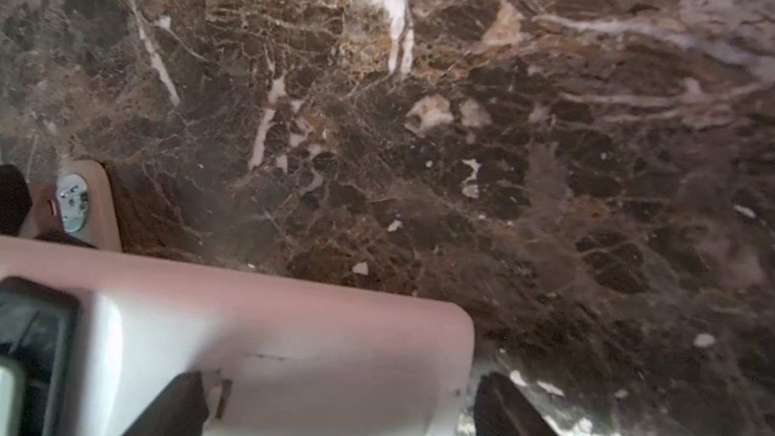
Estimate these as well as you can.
Prompt: how far till the fingertips are even with the marble at pixel (505, 40)
Response: 7.8 cm.

Prompt: The gripper should point straight at the marble at pixel (505, 40). How far must it move in each in-plane direction?
Response: Right: 5.9 cm / up: 5.9 cm.

